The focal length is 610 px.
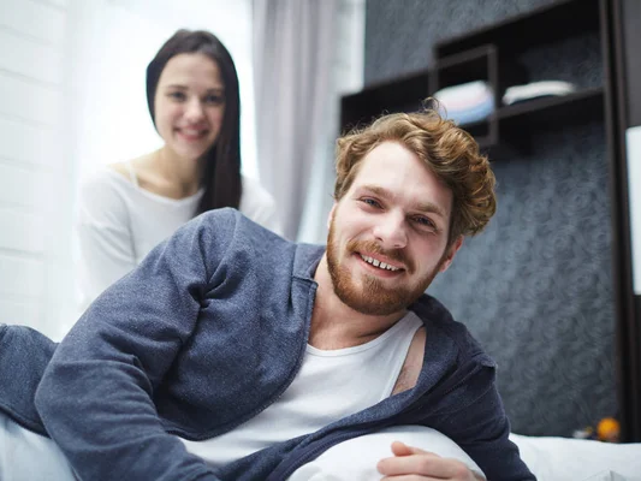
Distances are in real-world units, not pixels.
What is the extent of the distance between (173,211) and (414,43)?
69.9 inches

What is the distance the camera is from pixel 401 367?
1226mm

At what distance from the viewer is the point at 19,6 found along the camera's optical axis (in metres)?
2.29

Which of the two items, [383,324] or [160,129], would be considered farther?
[160,129]

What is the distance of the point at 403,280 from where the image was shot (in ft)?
4.02

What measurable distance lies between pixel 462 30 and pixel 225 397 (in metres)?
2.46

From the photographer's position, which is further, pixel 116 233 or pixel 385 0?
pixel 385 0

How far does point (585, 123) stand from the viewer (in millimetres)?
2498

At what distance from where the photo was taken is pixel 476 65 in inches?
103

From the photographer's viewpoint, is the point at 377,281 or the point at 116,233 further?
the point at 116,233

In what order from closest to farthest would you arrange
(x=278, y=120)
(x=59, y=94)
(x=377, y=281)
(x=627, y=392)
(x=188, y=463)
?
(x=188, y=463)
(x=377, y=281)
(x=627, y=392)
(x=59, y=94)
(x=278, y=120)

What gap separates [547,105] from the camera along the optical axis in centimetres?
233

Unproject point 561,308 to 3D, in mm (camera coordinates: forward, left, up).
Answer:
(2488, -975, -276)

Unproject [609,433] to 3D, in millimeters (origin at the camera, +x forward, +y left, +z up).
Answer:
(2077, -976, -653)

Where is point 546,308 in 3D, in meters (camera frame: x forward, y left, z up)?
(2.54, -0.93, -0.28)

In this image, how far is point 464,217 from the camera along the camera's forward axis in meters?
1.37

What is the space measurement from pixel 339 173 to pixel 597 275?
1.41 metres

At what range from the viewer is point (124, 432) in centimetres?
86

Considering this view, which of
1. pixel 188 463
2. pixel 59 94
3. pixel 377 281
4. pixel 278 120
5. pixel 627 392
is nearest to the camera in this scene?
pixel 188 463

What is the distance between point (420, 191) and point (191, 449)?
0.66 metres

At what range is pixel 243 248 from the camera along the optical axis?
1.24 metres

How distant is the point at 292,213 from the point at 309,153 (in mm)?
330

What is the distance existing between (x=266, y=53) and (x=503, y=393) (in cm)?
193
